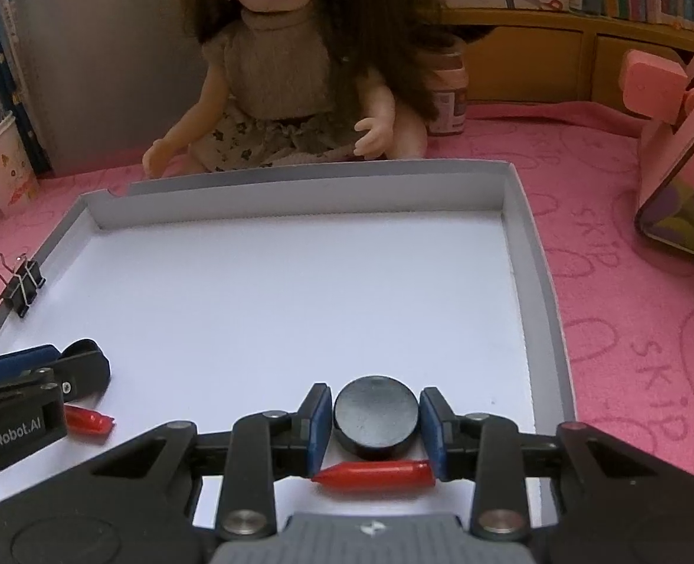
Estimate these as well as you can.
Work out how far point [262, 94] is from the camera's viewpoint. Point [262, 94] sits about 29.5 cm away.
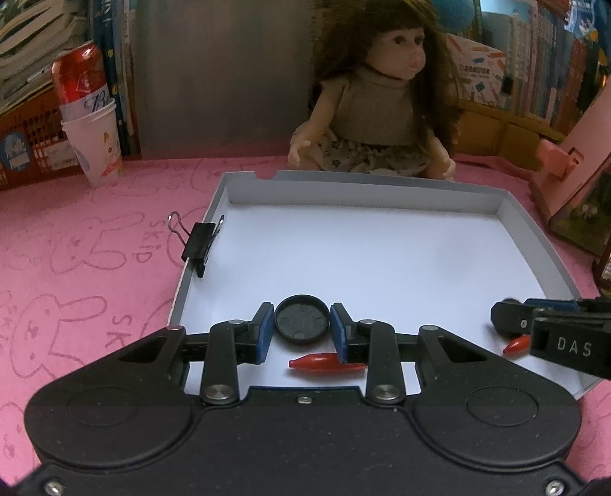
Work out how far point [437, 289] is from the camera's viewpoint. Point [437, 289] sits about 20.1 cm away.
